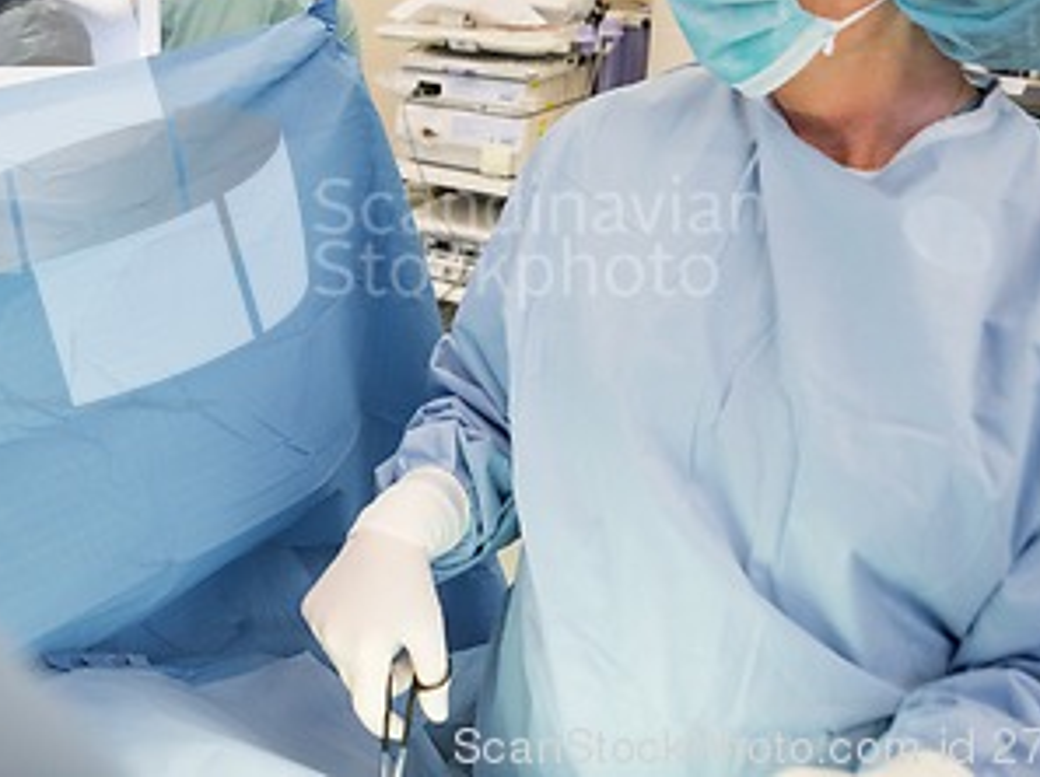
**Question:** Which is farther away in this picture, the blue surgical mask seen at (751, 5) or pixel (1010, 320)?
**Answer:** the blue surgical mask seen at (751, 5)

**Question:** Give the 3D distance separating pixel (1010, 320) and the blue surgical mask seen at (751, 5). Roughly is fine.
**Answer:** ~0.29 meters

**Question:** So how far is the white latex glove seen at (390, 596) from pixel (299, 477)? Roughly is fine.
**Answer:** ~0.16 meters

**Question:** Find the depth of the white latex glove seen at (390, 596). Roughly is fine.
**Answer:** ~1.05 meters

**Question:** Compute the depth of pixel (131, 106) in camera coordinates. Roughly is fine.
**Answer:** ~1.13 meters

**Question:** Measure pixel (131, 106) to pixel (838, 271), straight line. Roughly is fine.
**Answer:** ~0.50 meters

